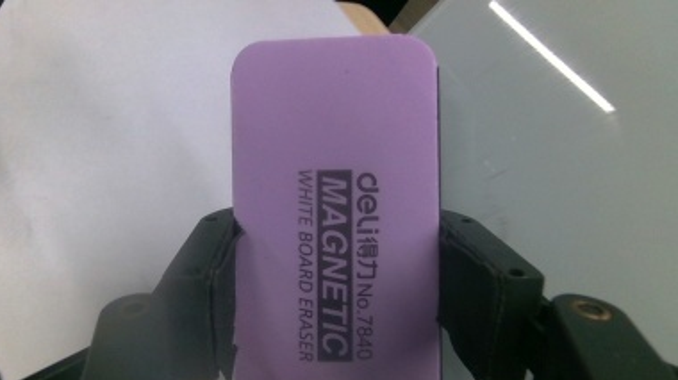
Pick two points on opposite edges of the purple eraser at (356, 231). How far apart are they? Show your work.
Physical size ~ 4.0 cm
Endpoints: (245, 233), (437, 231)
Size in the image = sqrt((437 - 245)**2 + (233 - 231)**2) = 192 px
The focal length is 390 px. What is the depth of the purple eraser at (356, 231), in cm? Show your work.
Depth = focal length * physical size / size in the image = 390 * 4.0 / 192 = 8.1 cm
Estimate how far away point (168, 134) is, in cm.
24.9
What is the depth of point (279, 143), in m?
0.084
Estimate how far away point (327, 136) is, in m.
0.083
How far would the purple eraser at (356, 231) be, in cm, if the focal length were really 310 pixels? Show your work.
Depth = focal length * physical size / size in the image = 310 * 4.0 / 192 = 6.5 cm
